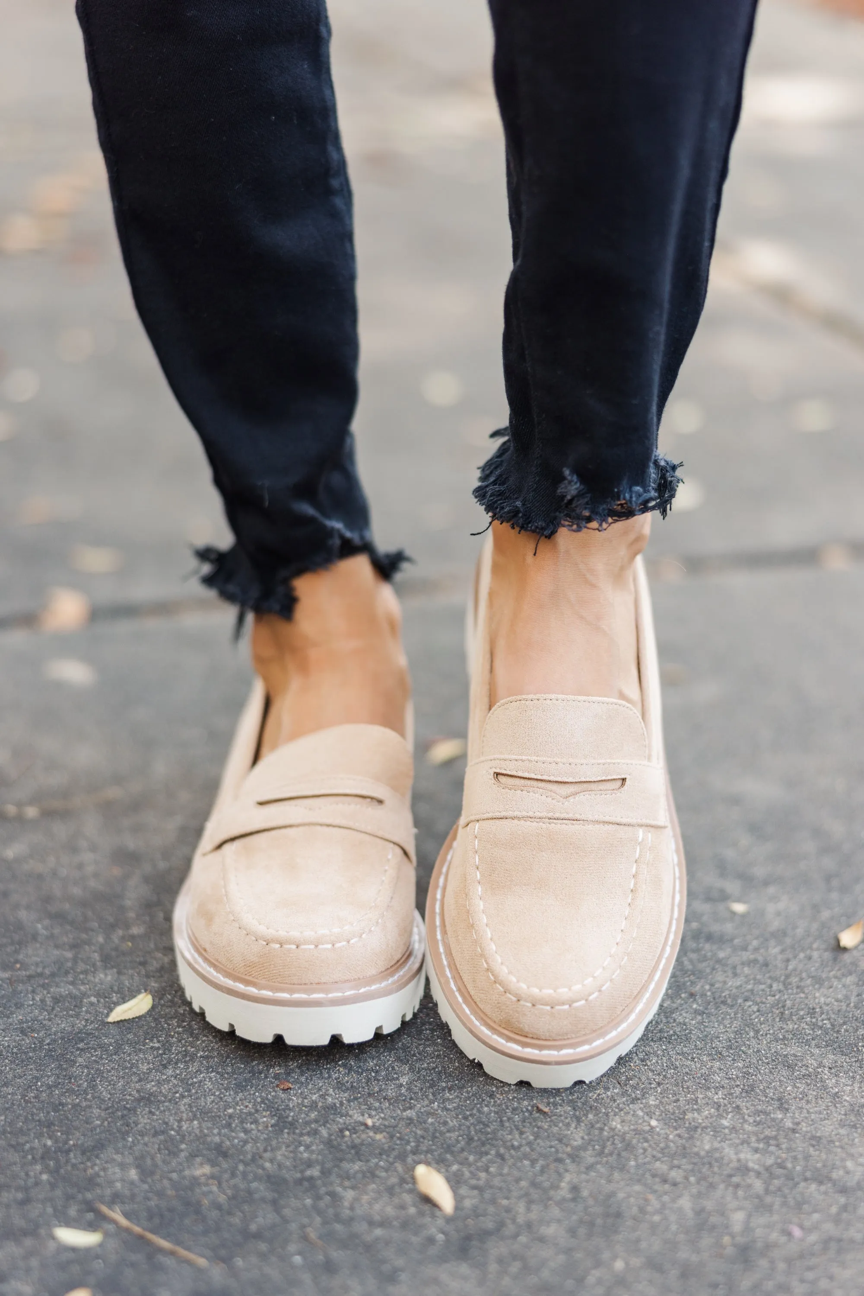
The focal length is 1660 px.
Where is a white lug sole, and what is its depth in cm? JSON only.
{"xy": [309, 1007], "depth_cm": 67.7}
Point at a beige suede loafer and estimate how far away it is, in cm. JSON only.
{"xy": [558, 876], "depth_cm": 68.0}
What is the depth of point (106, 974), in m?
0.743
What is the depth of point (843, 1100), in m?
0.671
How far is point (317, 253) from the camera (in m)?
0.736
